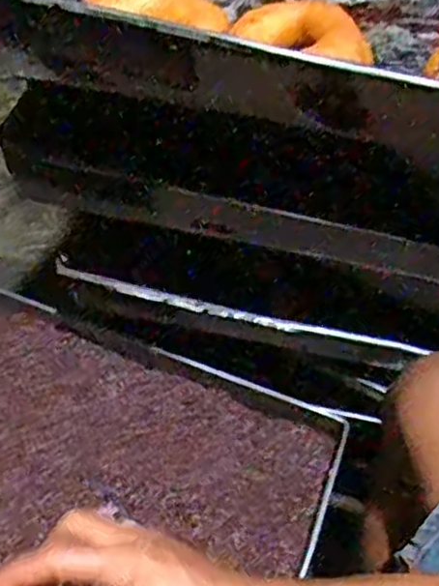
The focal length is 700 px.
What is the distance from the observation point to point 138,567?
38.2 centimetres

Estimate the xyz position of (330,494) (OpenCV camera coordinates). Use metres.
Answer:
(0.100, 0.183, 0.622)

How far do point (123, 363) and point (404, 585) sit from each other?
42.7 cm

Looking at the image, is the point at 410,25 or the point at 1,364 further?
the point at 1,364

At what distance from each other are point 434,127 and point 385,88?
1.69 inches

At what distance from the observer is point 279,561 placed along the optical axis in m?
0.63

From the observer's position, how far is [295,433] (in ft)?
2.35

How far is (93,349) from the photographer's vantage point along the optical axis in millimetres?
764

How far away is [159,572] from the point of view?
0.38 m

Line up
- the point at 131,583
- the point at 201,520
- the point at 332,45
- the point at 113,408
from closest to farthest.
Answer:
the point at 131,583, the point at 332,45, the point at 201,520, the point at 113,408

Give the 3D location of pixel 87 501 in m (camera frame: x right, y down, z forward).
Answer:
(-0.132, 0.208, 0.693)

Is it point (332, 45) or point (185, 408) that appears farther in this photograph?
point (185, 408)

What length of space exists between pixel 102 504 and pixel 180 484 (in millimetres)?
80

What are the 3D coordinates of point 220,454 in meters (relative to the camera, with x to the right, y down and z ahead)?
(0.002, 0.167, 0.716)

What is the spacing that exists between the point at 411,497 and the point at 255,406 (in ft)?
0.65

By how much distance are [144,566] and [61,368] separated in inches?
15.96

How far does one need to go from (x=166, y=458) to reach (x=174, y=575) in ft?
1.09

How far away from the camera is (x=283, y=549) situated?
640 mm

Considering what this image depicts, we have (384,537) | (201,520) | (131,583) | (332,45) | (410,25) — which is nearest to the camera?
(131,583)

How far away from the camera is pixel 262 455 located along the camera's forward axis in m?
0.71

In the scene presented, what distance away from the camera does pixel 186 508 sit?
0.68m

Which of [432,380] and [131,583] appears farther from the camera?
[432,380]

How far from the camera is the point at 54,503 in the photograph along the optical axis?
68.9 cm
